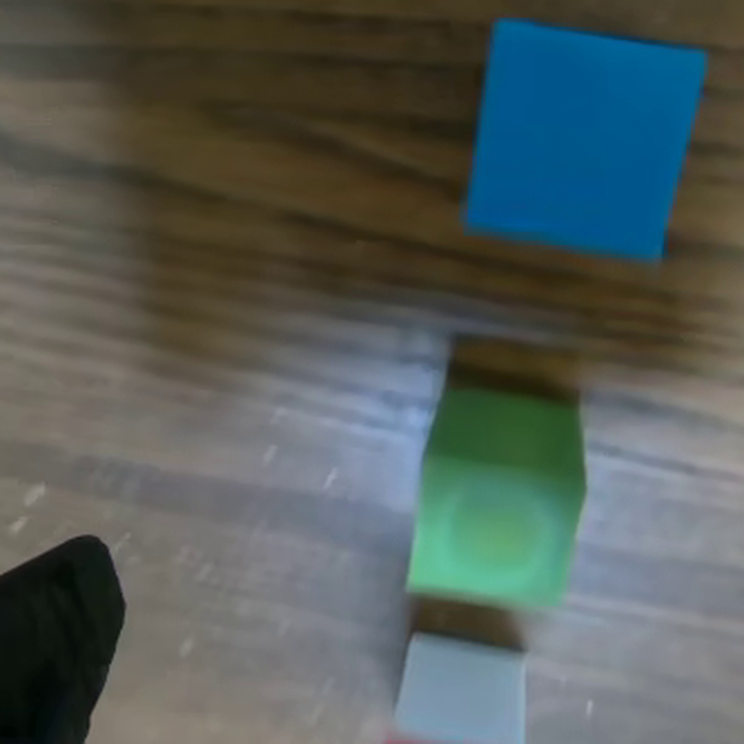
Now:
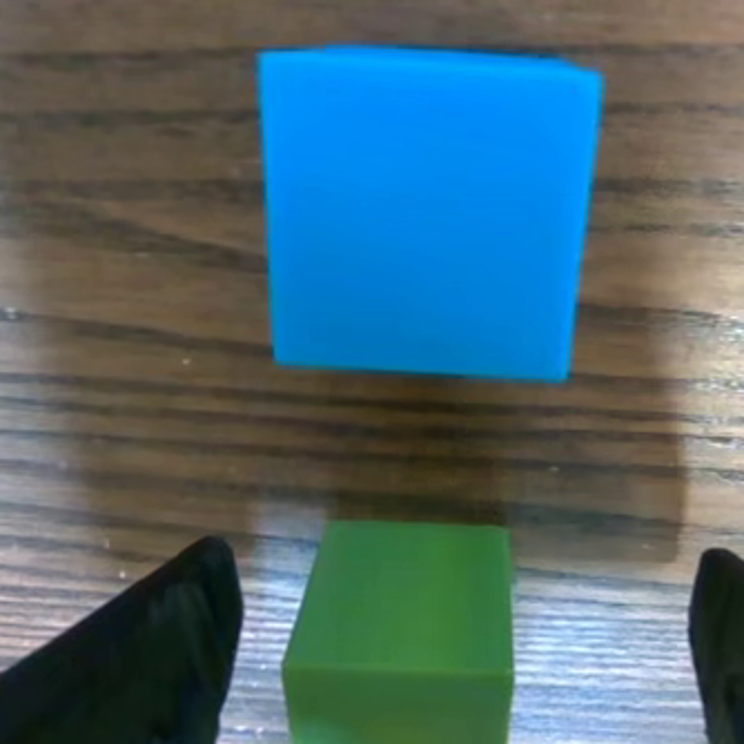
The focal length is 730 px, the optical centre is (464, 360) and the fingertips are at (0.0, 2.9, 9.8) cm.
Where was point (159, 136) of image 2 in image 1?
[368, 77]
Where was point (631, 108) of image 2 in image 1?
[714, 91]
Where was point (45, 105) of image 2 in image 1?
[298, 49]
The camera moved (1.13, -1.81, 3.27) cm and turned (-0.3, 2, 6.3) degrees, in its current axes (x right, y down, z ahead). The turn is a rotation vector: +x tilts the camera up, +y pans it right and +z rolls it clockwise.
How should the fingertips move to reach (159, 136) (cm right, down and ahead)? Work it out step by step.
In image 1: (368, 77)
Lens distortion: small
Without the rotation = (368, 77) rotated by (0.3, -2, -6.3) degrees = (311, 85)
Disparity in x = 311 - 159 = 152 px
Pixels from centre = 311 - 464 = -153 px
Depth = (focal length · move right - pixels from centre · move ahead) / disparity = (730 · 1.13 - (-153) · 3.27) / 152 = (824.9 - (-500.31)) / 152 = 1325.21 / 152 = 8.7 cm
Right of the camera = (x - centre x) · depth / focal length = (159 - 464) · 8.7 / 730 = -3.6 cm
Down from the camera = (y - centre y) · depth / focal length = (136 - 360) · 8.7 / 730 = -2.7 cm
Offset = (right, down, depth) - fingertips = (-3.6, -2.7, 8.7) - (0.0, 2.9, 9.8) = (-3.6, -5.6, -1.1) cm
Would the fingertips close on that exact spot? no
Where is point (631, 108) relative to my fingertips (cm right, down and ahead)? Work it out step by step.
In image 1: (714, 91)
Lens distortion: small
Without the rotation = (714, 91) rotated by (0.3, -2, -6.3) degrees = (656, 65)
Disparity in y = 65 - 108 = -43 px
Pixels from centre = 65 - 360 = -295 px
Depth = (focal length · move down - pixels from centre · move ahead) / disparity = (730 · (-1.81) - (-295) · 3.27) / (-43) = (-1321.3 - (-964.65)) / (-43) = -356.65 / (-43) = 8.3 cm
Right of the camera = (x - centre x) · depth / focal length = (631 - 464) · 8.3 / 730 = 1.9 cm
Down from the camera = (y - centre y) · depth / focal length = (108 - 360) · 8.3 / 730 = -2.9 cm
Offset = (right, down, depth) - fingertips = (1.9, -2.9, 8.3) - (0.0, 2.9, 9.8) = (1.9, -5.8, -1.5) cm
Would the fingertips close on that exact spot? no
